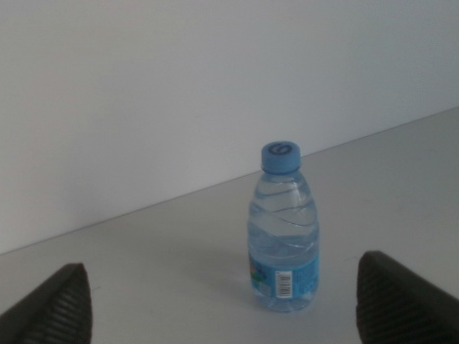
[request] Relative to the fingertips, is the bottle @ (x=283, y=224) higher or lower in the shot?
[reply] In the shot, the bottle @ (x=283, y=224) appears higher than the fingertips.
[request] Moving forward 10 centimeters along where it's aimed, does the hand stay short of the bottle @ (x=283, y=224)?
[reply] Yep.
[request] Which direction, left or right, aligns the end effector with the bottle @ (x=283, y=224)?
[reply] Going by the photo, right.
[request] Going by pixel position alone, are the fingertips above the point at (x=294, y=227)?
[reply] Nope.
